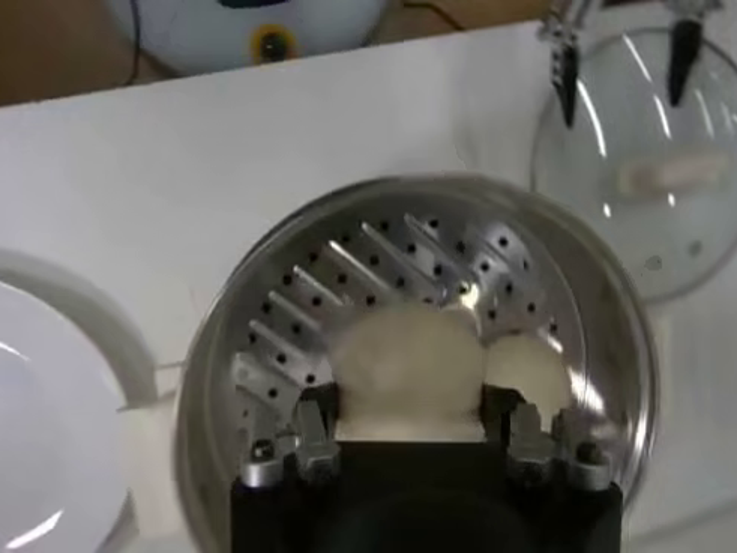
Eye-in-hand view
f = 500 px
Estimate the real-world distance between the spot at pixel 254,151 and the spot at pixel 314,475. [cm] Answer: Looks like 37.2 centimetres.
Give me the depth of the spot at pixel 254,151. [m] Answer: 0.463 metres.
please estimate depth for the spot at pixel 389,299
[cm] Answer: Maybe 34.2 centimetres.
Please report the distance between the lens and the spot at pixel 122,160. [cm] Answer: Its depth is about 44.5 centimetres.
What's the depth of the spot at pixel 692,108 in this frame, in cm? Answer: 53.2 centimetres.
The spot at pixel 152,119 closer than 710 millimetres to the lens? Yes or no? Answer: Yes
